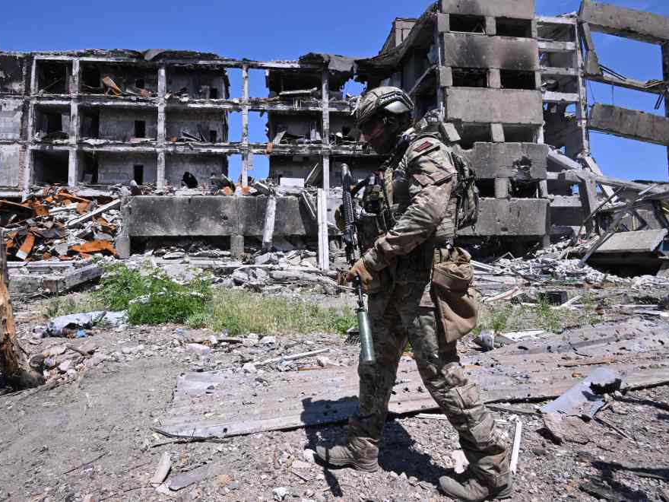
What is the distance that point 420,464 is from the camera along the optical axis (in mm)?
2186

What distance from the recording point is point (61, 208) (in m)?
14.1

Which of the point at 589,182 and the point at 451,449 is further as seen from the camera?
the point at 589,182

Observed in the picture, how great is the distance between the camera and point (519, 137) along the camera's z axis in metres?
18.2

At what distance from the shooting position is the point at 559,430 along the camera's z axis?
247 centimetres

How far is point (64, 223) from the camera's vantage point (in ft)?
44.0

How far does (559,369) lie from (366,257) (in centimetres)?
270

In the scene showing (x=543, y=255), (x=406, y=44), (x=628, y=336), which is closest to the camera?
(x=628, y=336)

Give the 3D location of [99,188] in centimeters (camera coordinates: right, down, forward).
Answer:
(-1305, -348, 2089)

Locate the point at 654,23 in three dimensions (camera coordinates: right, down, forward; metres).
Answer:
(16.13, -11.47, 19.91)

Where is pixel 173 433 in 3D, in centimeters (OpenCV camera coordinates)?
(-103, 116, 242)

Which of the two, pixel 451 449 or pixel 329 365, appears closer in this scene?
pixel 451 449

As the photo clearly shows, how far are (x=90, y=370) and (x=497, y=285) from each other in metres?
9.06

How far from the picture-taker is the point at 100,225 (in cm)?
1331

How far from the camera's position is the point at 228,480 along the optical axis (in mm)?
1978

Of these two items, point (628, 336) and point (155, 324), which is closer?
point (628, 336)

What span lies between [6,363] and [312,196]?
10.9 m

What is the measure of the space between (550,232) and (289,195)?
1113cm

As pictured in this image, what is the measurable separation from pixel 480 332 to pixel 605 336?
53.0 inches

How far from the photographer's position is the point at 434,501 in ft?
6.15

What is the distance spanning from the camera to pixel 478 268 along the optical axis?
12854mm

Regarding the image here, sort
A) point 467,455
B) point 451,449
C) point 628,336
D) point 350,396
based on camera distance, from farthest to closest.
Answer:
point 628,336 > point 350,396 > point 451,449 > point 467,455

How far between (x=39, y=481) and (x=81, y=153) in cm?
2493
